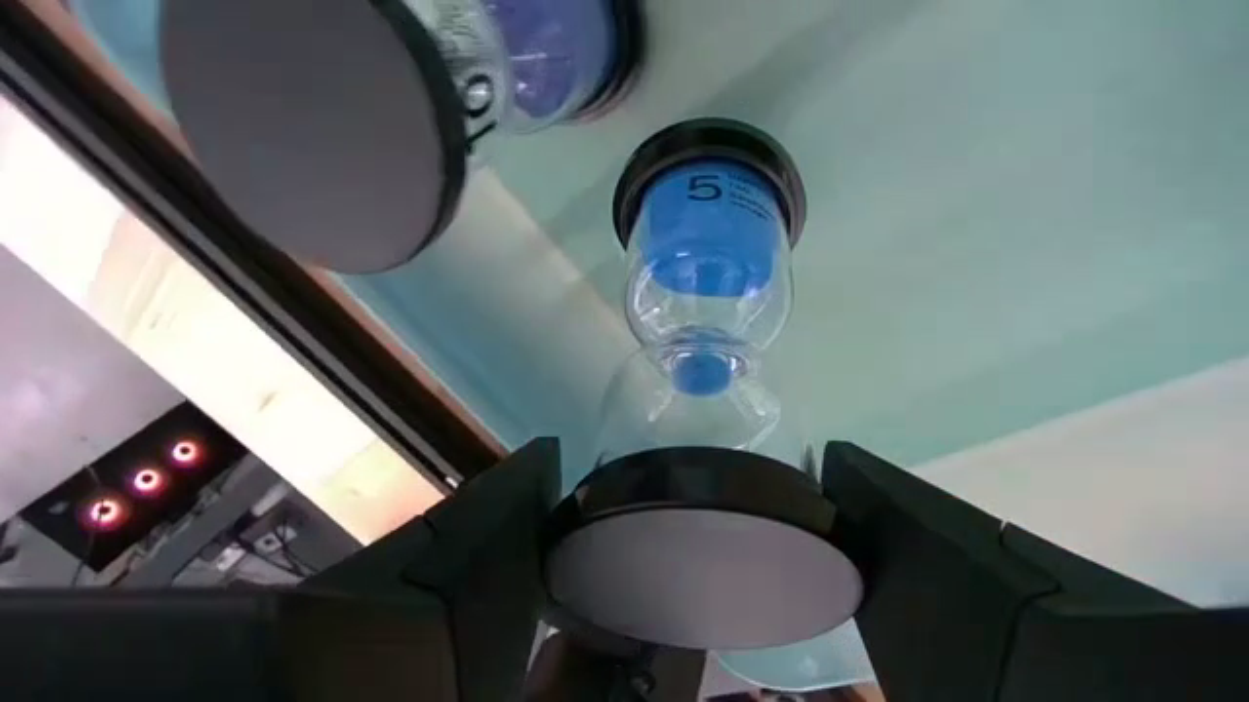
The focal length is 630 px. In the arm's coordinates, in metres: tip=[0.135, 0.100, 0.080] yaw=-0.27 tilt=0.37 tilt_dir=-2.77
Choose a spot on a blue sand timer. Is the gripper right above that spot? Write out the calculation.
Blue sand timer: at (705, 273)
Where the gripper would land: (763, 254)
Gap right in the image ≈ -0.005 m
Gap up in the image ≈ 0.022 m (measured in the arm's xy plane; from this camera angle, the point appears below the landing spot)
Image right, in the arm's axes = (cos(yaw), sin(yaw)) = (cos(-0.27), sin(-0.27)) = (0.964, -0.267)
Image up, in the arm's axes = (-sin(yaw), cos(yaw)) = (0.267, 0.964)
Move = gap right × image right + gap up × image up = -0.005 × (0.964, -0.267) + 0.022 × (0.267, 0.964) = (0.001, 0.023) m
Target = tip + move = (0.135, 0.100) + (0.001, 0.023) = (0.136, 0.123) m
Distance to move = √(0.001² + 0.023²) = 0.023 m
Lined up (within 0.02 m)? 0.023 ≥ 0.02, so no
